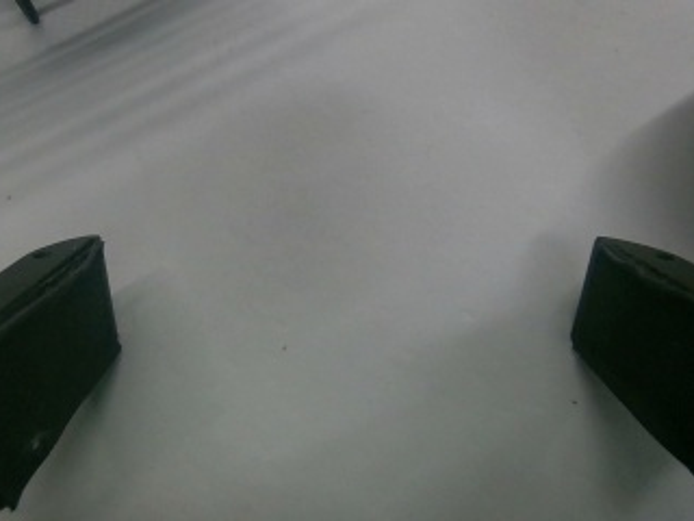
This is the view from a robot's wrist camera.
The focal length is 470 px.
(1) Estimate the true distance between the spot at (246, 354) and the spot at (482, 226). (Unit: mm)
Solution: I get 59 millimetres.
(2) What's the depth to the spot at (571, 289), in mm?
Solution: The spot at (571, 289) sits about 104 millimetres away.
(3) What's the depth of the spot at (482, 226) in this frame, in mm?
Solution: 108 millimetres.
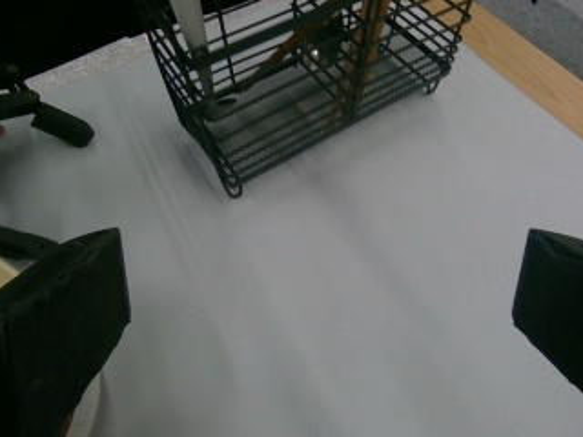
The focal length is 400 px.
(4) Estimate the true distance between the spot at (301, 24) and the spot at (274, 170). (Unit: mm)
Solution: I get 120 millimetres.
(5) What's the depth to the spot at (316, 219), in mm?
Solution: The spot at (316, 219) sits about 281 millimetres away.
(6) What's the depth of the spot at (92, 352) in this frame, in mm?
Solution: 71 millimetres.
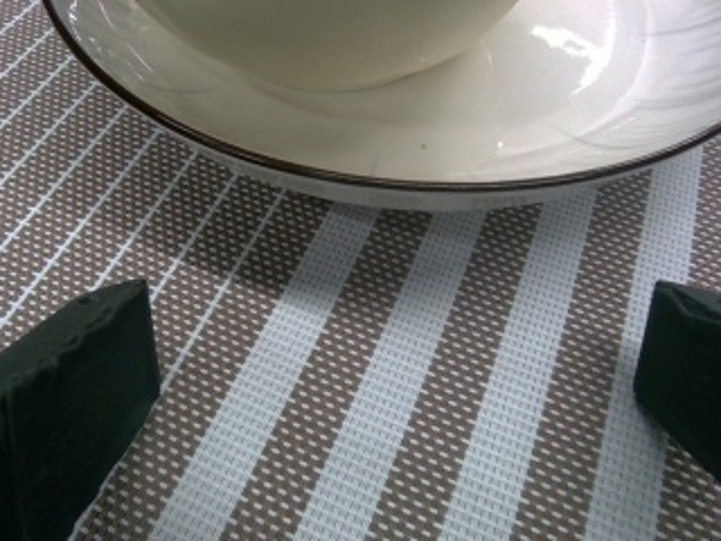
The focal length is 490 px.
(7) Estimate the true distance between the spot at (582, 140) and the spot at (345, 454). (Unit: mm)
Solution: I get 84 millimetres.
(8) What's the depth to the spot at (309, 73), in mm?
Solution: The spot at (309, 73) sits about 99 millimetres away.
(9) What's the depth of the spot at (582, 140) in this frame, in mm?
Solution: 110 millimetres.
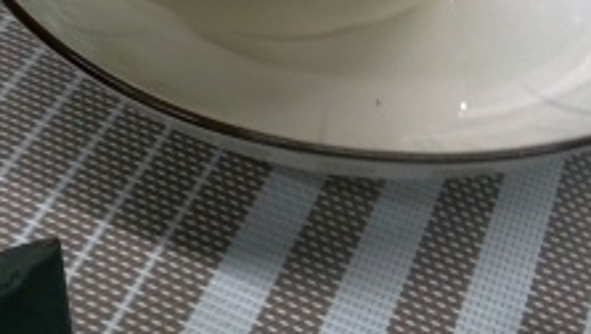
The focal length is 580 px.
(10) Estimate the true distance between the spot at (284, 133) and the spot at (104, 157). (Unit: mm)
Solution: I get 39 millimetres.
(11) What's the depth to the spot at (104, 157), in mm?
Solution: The spot at (104, 157) sits about 122 millimetres away.
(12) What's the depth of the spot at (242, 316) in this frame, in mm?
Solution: 104 millimetres.
